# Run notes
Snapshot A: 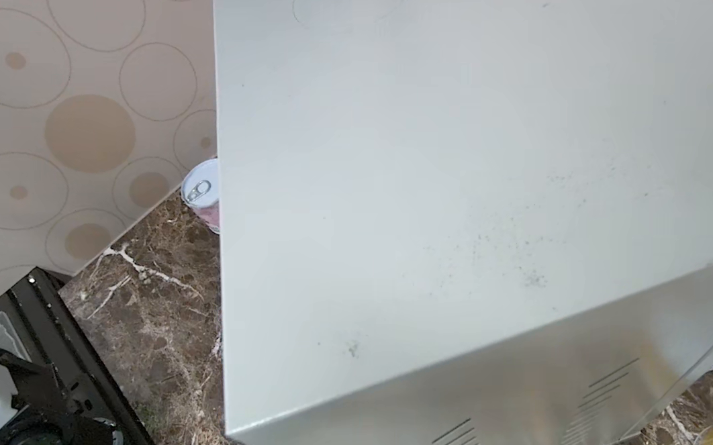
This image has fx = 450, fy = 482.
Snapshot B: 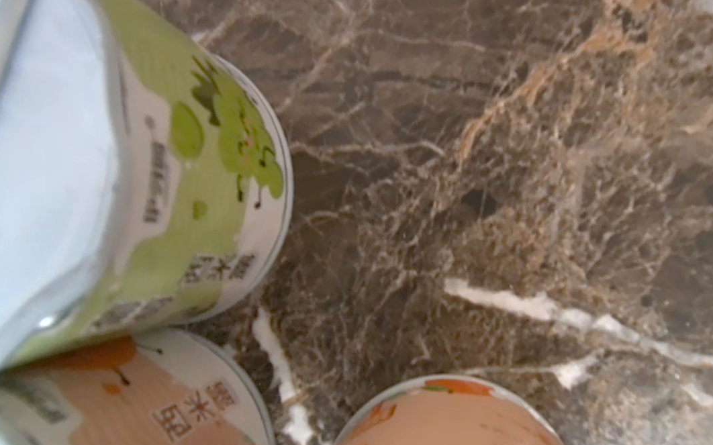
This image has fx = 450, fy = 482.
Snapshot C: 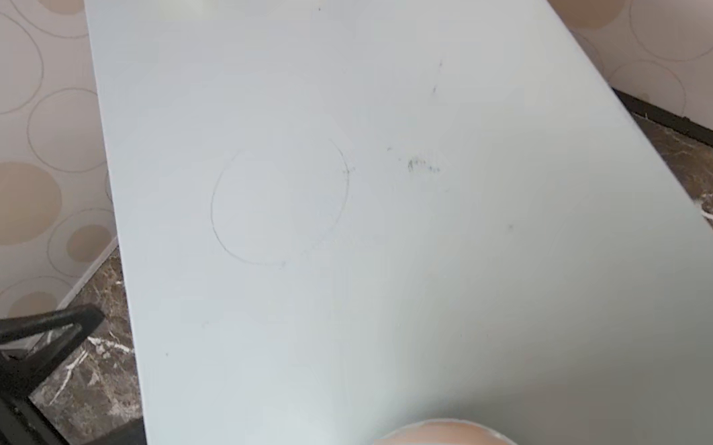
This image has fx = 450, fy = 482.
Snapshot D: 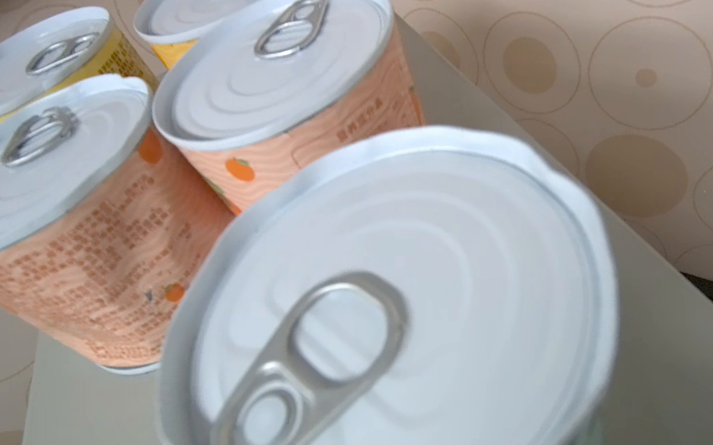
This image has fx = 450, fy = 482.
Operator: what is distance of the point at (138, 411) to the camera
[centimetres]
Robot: Looks like 16.1 cm.
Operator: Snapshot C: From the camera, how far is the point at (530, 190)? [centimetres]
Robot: It's roughly 16.1 cm from the lens.
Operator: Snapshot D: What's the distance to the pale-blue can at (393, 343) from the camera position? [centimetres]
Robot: 6.7 cm.
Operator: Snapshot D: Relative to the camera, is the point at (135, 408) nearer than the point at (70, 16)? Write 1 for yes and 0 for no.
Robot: 1
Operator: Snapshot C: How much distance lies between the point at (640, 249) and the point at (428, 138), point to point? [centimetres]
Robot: Straight line: 9.0 cm.
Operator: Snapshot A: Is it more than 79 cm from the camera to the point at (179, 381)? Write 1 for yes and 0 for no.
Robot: 0
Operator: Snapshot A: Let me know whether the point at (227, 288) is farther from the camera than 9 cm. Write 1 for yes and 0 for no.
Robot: 1
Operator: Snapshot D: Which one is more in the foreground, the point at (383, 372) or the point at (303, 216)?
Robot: I'd say the point at (383, 372).
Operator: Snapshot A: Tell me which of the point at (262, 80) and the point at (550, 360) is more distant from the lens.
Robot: The more distant is the point at (262, 80).
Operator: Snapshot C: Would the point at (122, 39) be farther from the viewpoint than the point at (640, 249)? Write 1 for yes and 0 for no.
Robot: 1
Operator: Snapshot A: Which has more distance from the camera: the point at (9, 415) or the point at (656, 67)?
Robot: The point at (9, 415) lies farther out.
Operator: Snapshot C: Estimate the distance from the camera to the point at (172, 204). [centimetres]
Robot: Roughly 21.1 cm from the viewpoint.
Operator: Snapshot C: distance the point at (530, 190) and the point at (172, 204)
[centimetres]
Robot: Around 15.0 cm, point to point.
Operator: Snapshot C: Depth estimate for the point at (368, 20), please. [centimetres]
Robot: Roughly 22.2 cm from the viewpoint.
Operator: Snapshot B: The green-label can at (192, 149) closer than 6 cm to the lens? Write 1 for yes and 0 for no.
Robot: 0
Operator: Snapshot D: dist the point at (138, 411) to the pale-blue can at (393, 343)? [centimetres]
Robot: Around 12.9 cm.
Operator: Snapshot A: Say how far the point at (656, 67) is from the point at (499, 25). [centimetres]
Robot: It comes to 6.6 cm.
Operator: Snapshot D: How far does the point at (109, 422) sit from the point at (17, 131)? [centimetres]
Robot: Somewhere around 9.6 cm.
